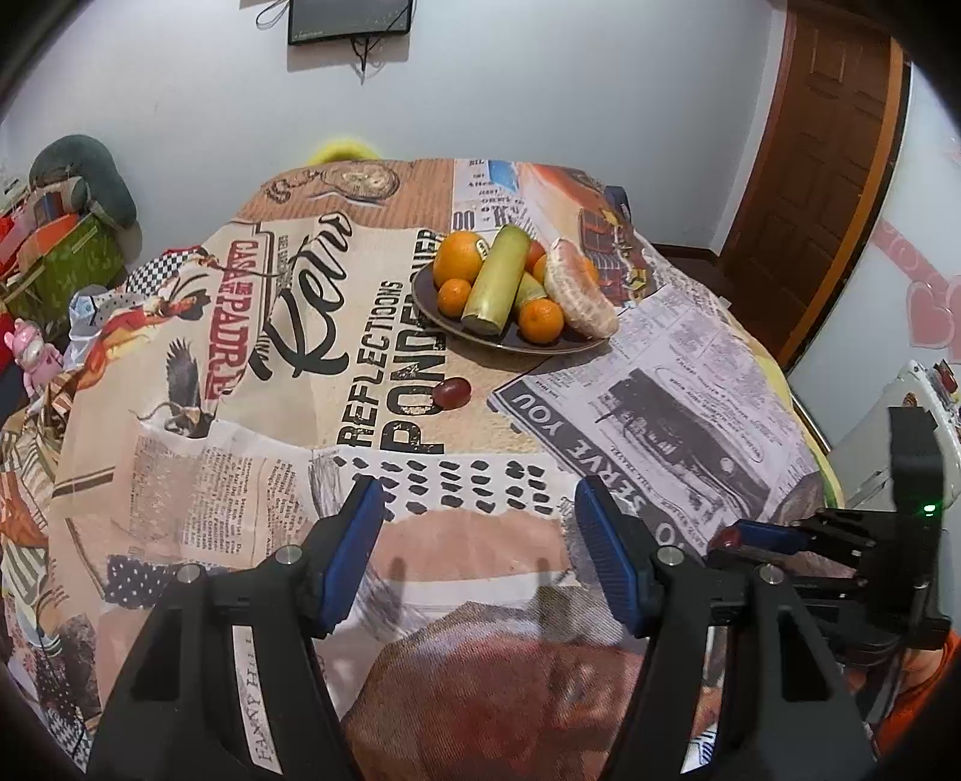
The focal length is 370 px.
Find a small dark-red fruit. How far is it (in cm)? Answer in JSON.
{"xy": [451, 394], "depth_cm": 25.4}
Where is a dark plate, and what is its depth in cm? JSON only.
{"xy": [433, 307], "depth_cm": 31.6}
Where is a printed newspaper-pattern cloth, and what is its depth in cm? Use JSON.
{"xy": [301, 337], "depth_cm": 28.8}
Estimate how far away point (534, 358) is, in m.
0.304
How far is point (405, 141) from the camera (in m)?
1.093
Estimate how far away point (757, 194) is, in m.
1.422
